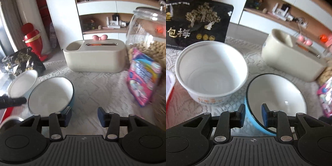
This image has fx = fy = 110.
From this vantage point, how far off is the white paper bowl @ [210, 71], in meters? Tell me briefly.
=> Somewhere near 0.289 meters.
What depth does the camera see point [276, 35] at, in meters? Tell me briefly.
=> Roughly 0.359 meters from the viewpoint.
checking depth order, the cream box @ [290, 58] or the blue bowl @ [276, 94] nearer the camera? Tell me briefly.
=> It's the blue bowl.
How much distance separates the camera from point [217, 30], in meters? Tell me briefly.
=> 0.281 meters or so.
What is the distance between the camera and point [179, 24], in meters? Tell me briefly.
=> That's 0.236 meters.
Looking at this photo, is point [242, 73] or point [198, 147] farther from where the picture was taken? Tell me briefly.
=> Point [242, 73] is the more distant one.
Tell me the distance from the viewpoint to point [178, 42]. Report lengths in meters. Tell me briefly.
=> I'd say 0.270 meters.
